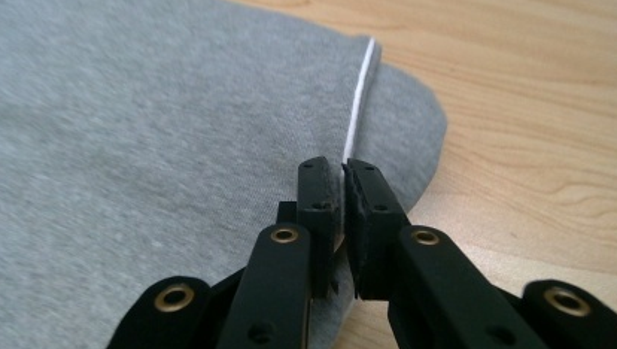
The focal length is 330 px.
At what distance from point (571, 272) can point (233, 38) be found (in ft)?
0.641

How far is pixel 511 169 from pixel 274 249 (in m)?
0.130

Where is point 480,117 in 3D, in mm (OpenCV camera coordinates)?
(87, -29, 162)

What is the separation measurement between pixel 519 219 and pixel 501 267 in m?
0.024

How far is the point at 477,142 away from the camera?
15.6 centimetres

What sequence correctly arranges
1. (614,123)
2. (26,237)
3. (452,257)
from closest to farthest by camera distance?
(452,257), (26,237), (614,123)

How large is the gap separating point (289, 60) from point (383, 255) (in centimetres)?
12.7

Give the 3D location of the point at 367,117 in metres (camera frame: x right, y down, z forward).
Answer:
(0.027, -0.026, 0.147)

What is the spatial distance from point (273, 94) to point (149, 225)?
8.3 cm

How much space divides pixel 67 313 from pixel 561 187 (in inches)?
7.82

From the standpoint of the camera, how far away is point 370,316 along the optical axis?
11.5 centimetres

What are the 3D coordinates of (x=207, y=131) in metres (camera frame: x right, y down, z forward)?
(-0.048, -0.020, 0.156)

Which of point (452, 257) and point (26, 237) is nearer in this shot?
point (452, 257)

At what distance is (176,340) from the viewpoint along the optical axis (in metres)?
0.049

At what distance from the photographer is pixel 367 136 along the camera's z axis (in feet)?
0.461

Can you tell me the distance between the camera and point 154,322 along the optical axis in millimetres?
52

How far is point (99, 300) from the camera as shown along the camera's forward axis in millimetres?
108

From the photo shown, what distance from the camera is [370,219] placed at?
0.077 m

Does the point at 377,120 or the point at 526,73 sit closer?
the point at 377,120

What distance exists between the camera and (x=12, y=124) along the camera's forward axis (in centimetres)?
16.5

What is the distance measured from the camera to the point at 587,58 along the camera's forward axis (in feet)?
0.582

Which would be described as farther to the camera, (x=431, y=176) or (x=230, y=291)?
(x=431, y=176)

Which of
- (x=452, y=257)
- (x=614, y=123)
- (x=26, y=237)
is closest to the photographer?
(x=452, y=257)
